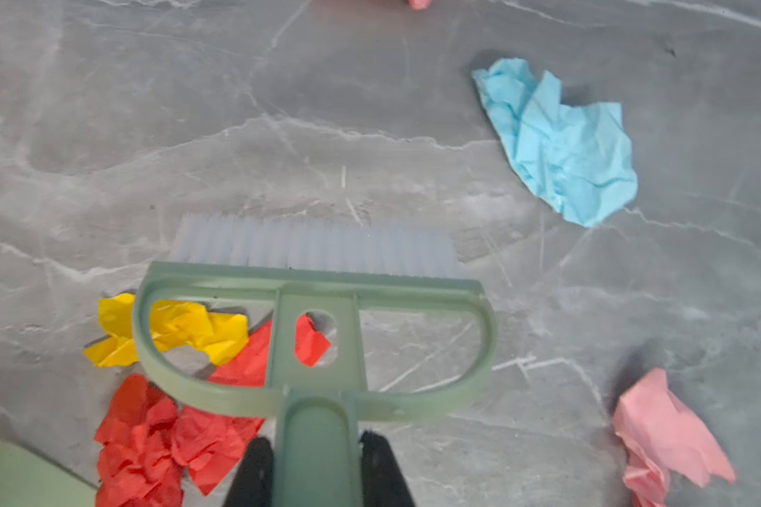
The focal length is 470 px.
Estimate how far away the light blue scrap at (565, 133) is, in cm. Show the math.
True size ≈ 7.3 cm
Edges: (540, 79), (604, 218)
Apparent size = √((604 − 540)² + (218 − 79)²) = 153 px
Distance from the camera = focal length × true size ÷ apparent size = 470 × 7.3 ÷ 153 = 22.4 cm
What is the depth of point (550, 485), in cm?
22.5
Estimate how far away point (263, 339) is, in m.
0.24
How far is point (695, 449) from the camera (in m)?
0.21
